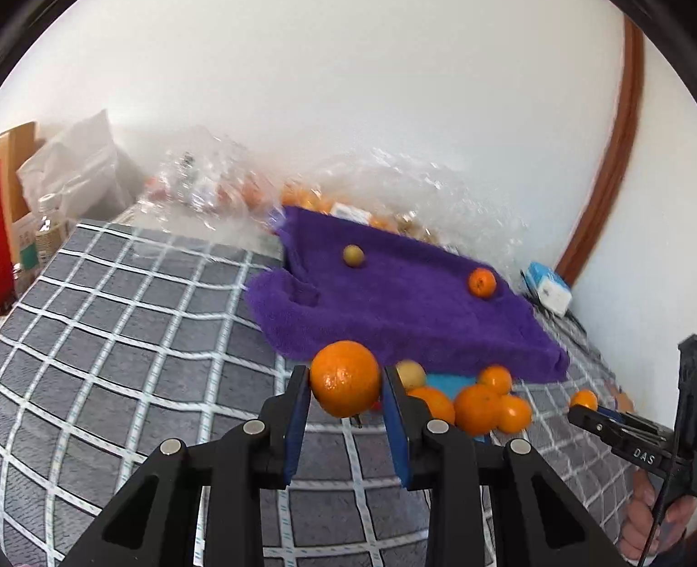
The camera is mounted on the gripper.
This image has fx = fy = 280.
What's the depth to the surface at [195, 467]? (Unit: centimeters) 5.8 centimeters
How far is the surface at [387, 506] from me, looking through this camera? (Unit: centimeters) 11.6 centimeters
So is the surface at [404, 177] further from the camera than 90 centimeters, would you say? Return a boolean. false
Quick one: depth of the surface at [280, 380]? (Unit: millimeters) 172 millimeters
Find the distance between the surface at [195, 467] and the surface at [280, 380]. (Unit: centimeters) 11.4 centimeters
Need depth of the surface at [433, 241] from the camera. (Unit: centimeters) 42.9 centimeters
